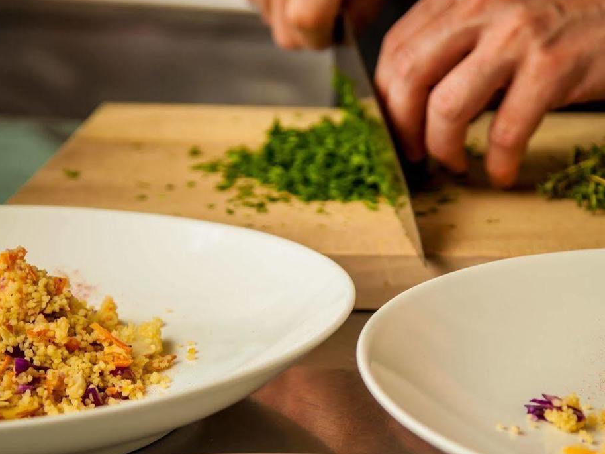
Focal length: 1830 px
**Estimate the camera's range to the chef's knife. In cm, please.**
Measured from the camera, the chef's knife is 91.0 cm away.

**Estimate the camera's range to the surface at (x=539, y=338). In cm, please.**
Measured from the camera, the surface at (x=539, y=338) is 71.2 cm away.

**Estimate the camera's range to the surface at (x=600, y=184). In cm, please.**
Measured from the camera, the surface at (x=600, y=184) is 88.6 cm away.

**Estimate the camera's range to the surface at (x=341, y=443). In cm, please.**
Measured from the camera, the surface at (x=341, y=443) is 67.2 cm away.

**Estimate the camera's range to the surface at (x=292, y=418). In cm, please.**
Measured from the camera, the surface at (x=292, y=418) is 68.5 cm away.

**How far does the surface at (x=292, y=418) sit from the chef's knife at (x=371, y=100)? In cm, please.**
The segment joining the chef's knife at (x=371, y=100) and the surface at (x=292, y=418) has a length of 27.2 cm.

